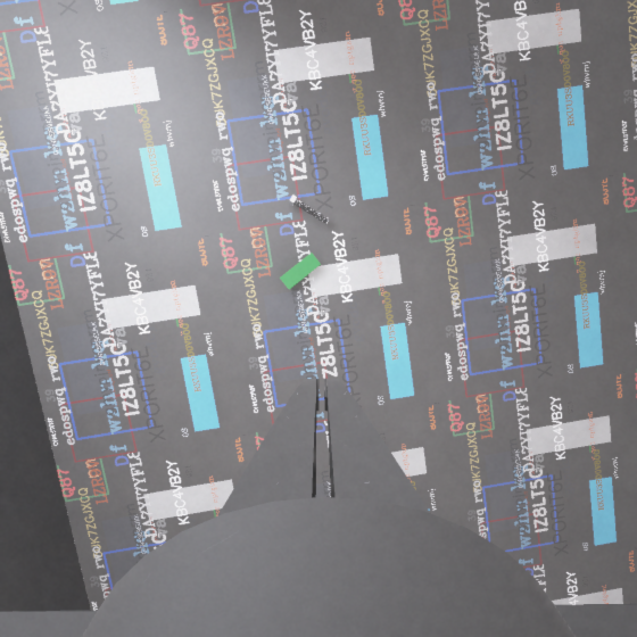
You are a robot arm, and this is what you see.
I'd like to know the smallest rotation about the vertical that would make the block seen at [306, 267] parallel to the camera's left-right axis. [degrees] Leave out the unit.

38

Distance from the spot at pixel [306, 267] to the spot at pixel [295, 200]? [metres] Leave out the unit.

0.079

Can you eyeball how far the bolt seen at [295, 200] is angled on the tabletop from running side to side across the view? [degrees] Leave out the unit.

31

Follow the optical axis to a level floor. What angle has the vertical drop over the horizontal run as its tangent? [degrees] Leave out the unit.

85

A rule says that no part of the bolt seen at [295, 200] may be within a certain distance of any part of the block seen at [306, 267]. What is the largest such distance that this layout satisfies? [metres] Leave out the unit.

0.037

